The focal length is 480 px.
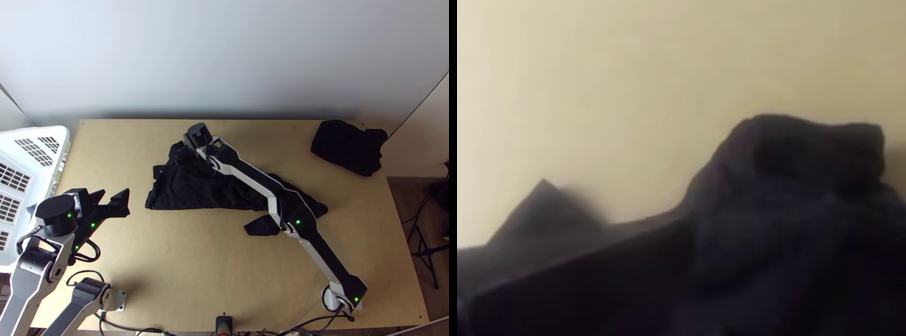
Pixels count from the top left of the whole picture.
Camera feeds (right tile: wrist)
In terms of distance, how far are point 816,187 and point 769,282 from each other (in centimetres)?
4.0

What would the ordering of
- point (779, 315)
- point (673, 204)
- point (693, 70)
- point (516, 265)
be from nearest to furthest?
point (516, 265), point (779, 315), point (673, 204), point (693, 70)

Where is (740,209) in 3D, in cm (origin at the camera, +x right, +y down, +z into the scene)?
(2.0, 1.4, 16.3)

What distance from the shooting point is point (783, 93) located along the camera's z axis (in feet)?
0.72

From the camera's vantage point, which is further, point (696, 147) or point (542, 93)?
point (542, 93)

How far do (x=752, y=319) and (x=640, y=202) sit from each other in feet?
0.28

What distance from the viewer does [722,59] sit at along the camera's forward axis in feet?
0.80

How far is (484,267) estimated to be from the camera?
0.06 meters

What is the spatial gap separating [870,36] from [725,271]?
15.1 cm

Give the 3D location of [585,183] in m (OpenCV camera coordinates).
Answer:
(-0.046, 0.008, 0.223)

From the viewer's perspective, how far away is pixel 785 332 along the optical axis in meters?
0.13

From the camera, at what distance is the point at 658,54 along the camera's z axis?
259 millimetres

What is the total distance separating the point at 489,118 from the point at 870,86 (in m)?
0.21

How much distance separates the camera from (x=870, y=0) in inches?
9.57

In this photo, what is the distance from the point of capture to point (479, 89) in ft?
0.94

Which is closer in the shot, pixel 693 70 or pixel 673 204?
pixel 673 204

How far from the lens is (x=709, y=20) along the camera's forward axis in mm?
266
